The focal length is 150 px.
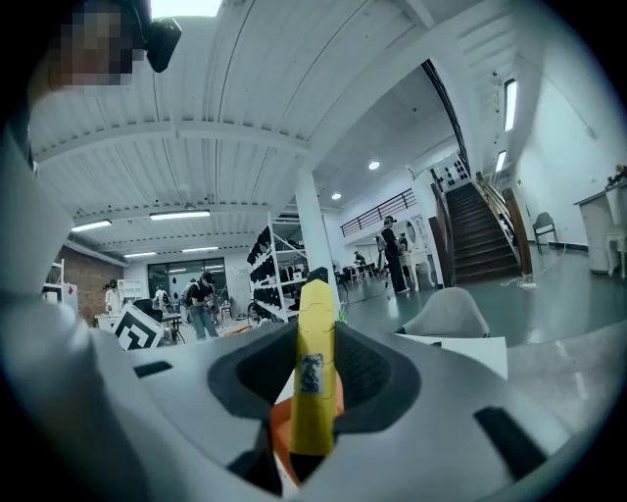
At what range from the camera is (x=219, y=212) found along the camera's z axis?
2929mm

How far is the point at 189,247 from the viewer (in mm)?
4223

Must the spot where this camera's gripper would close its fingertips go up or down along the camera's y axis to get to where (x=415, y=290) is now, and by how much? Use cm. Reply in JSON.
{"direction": "down", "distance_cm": 75.9}

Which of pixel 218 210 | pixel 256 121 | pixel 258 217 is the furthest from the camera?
pixel 258 217

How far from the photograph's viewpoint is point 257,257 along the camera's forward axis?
2894mm

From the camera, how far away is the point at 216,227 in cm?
407.0

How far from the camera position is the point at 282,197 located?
2.920m

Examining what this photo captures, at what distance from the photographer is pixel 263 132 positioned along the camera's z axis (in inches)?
60.60

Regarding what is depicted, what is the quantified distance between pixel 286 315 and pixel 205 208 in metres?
2.873

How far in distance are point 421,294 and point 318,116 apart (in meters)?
3.304

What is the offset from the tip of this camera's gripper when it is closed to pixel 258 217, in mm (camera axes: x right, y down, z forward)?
(-1714, -1063, 4016)

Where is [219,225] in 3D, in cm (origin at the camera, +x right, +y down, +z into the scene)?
(-291.6, -79.9, 396.5)

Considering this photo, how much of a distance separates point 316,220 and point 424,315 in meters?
1.708

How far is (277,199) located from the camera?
3112 millimetres

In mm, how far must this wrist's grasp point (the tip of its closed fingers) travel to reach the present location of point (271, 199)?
3610

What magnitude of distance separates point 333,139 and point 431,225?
2.195 metres

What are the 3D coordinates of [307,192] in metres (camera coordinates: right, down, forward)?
(-0.143, -0.880, 2.121)

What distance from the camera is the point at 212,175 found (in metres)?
2.056

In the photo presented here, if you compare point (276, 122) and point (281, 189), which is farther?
point (281, 189)

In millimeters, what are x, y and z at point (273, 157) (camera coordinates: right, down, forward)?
(-685, -1504, 2084)

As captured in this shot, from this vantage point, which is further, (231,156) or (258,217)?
(258,217)

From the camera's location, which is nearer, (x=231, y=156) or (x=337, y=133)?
(x=337, y=133)

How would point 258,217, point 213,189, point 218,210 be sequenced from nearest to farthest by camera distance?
1. point 213,189
2. point 218,210
3. point 258,217

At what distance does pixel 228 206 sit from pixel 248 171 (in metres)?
1.208

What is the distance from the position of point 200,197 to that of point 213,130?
1.782 m

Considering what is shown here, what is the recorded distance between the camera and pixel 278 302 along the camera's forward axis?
1815mm

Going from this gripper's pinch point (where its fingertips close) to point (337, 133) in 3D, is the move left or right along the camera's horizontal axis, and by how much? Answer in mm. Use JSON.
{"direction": "right", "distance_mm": 268}
